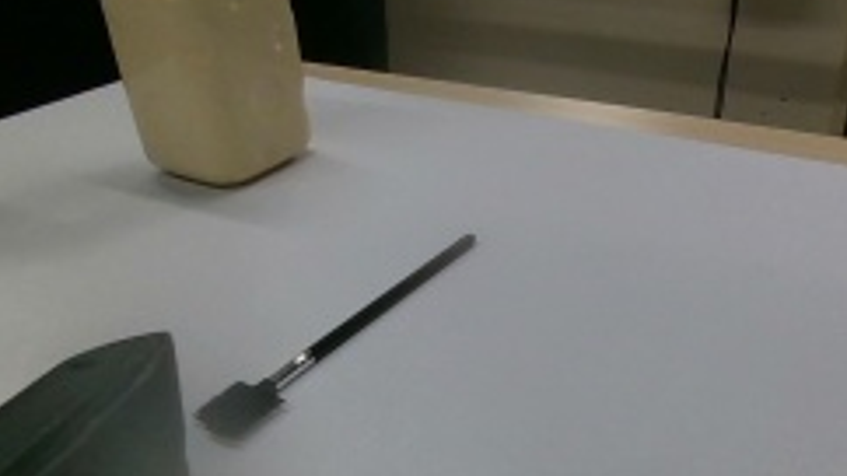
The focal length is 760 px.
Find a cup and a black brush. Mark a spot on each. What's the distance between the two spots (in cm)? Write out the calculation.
Cup: pixel (201, 29), depth ≈ 39.4 cm
Black brush: pixel (239, 407), depth ≈ 27.3 cm
Difference in the image plane ≈ 19.0 cm
Depth difference = 39.4 - 27.3 = 12.1 cm
Distance = √(difference in the image plane² + depth difference²) = √(19.0² + 12.1²) = 22.5 cm
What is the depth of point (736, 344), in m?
0.293
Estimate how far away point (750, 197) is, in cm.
40.1
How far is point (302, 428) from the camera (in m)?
0.265
